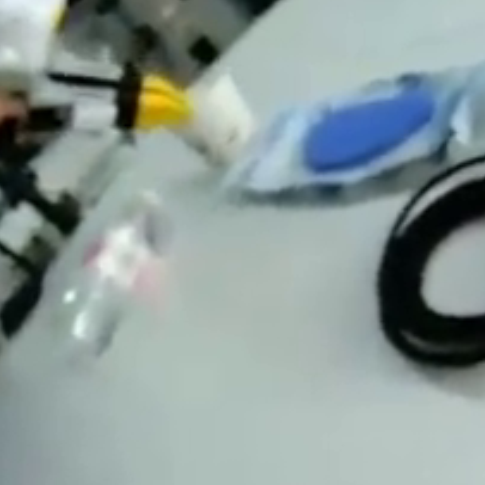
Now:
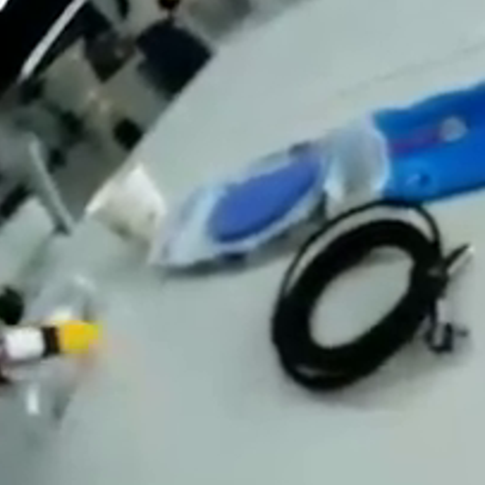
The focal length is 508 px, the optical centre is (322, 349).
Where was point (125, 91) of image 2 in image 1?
[205, 10]
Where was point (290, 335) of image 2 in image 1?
[393, 294]
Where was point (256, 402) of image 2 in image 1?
[349, 365]
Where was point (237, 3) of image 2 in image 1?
out of view
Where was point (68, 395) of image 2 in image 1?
[119, 321]
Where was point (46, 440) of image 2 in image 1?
[92, 370]
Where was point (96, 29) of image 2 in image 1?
out of view
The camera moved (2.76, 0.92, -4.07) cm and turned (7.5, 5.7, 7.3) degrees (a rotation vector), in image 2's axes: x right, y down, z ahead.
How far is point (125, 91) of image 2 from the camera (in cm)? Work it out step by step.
Match in image 1: (205, 10)
Lens distortion: too large to triangulate
Depth by eye: about 377.0 cm
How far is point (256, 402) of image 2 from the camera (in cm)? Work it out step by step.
Match in image 1: (349, 365)
Lens distortion: small
Corrected for the turn = (349, 365) rotated by (-7.5, -5.7, -7.3) degrees = (305, 432)
Shift in x = 305 - 256 = 49 px
Pixels from centre = 305 - 322 = -17 px
Depth = (focal length * move right - pixels from centre * move ahead) / shift = (508 * 2.76 - (-17) * (-4.07)) / 49 = (1402.08 - 69.19) / 49 = 1332.89 / 49 = 27.2 cm
